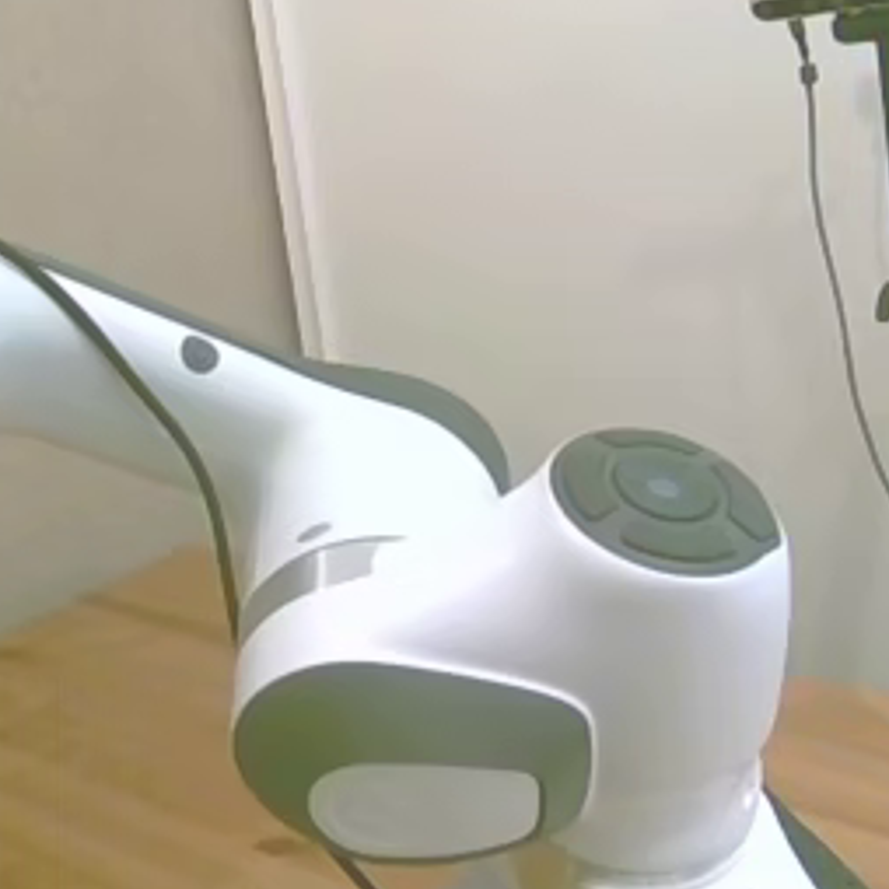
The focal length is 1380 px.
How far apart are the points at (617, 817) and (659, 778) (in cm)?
2.7
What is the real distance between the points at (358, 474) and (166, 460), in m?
0.074
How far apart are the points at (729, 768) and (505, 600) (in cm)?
9.7
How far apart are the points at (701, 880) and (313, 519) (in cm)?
17.6
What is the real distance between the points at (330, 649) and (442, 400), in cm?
13.2
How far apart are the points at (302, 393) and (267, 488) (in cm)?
3.6
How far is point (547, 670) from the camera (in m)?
0.403
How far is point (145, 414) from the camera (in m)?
0.474
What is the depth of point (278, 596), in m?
0.433
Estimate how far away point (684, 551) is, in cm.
38.6
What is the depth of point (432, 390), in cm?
50.9
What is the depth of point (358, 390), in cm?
50.0
